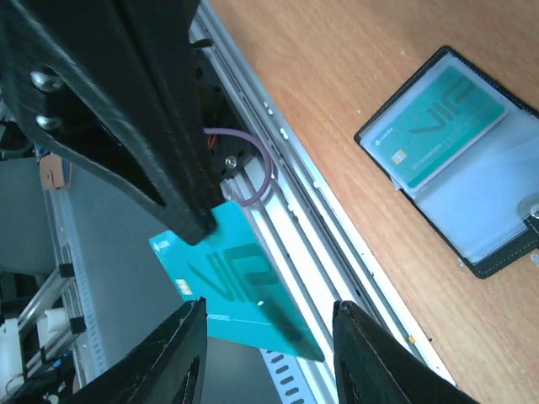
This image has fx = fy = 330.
(1) For a grab at the centre of this view, which way should the robot correct to get the teal credit card near (451, 113), right or left?
[A] right
[B] left
Solution: [A]
(2) On a round trip from its current spot to the teal credit card near (451, 113) and back, does the gripper's outbound leg head left in the camera view?
[A] yes
[B] no
Solution: [B]
